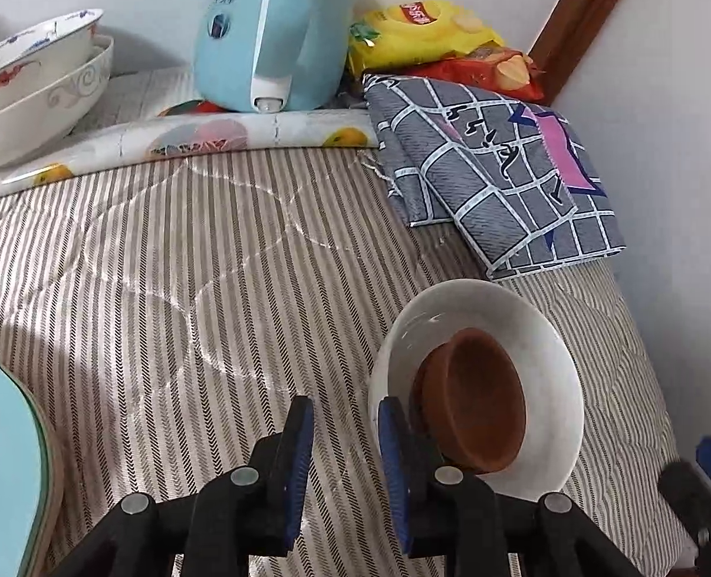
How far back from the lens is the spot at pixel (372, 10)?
0.334 meters
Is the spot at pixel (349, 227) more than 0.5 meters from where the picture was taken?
no
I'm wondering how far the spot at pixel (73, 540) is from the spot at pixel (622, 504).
0.393 meters
